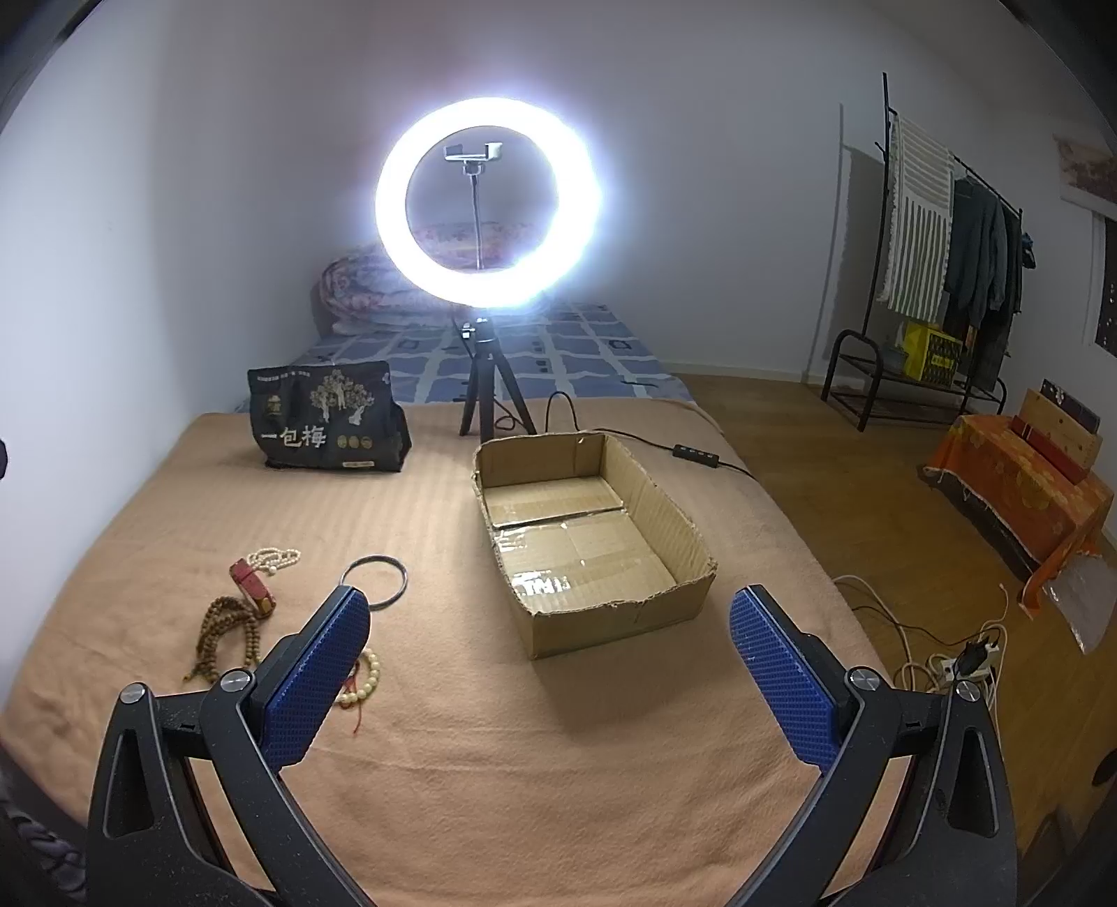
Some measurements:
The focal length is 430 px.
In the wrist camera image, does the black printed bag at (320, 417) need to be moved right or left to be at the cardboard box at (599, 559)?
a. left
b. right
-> b
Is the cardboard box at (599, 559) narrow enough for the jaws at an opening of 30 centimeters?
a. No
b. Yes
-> b
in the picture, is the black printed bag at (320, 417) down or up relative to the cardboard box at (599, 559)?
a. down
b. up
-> b
